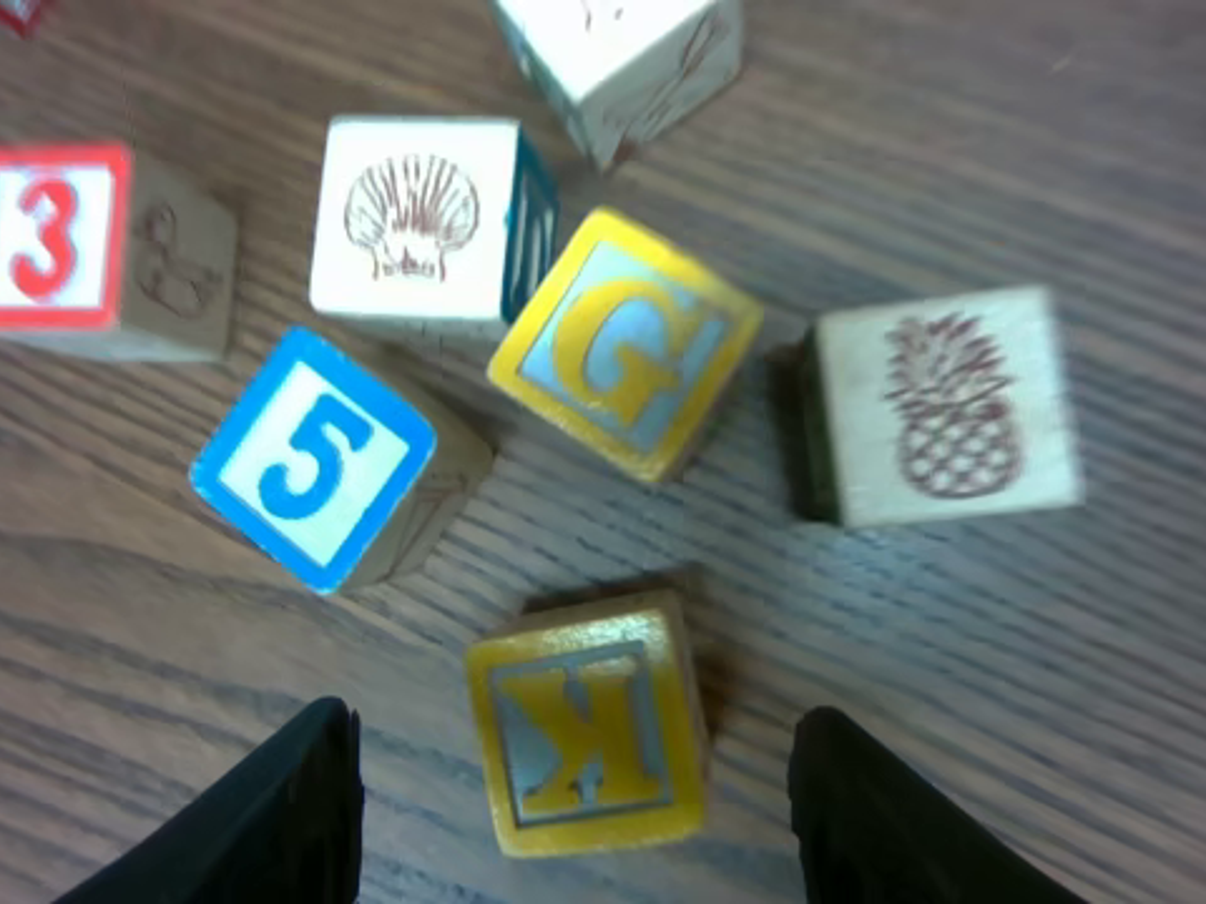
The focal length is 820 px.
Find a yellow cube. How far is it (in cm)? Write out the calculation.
Location: (634, 330)
Endpoints: (571, 432), (687, 259)
Apparent span = √((687 - 571)² + (432 - 259)²) = 208 px
Actual span ≈ 2.9 cm
Depth = focal length · actual span / apparent span = 820 · 2.9 / 208 = 11.4 cm
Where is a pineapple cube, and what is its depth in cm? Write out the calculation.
Location: (935, 435)
Endpoints: (914, 304), (943, 518)
Apparent span = √((943 - 914)² + (518 - 304)²) = 216 px
Actual span ≈ 2.8 cm
Depth = focal length · actual span / apparent span = 820 · 2.8 / 216 = 10.6 cm
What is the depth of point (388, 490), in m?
0.117
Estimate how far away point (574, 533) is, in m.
0.144
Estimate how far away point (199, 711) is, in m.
0.153
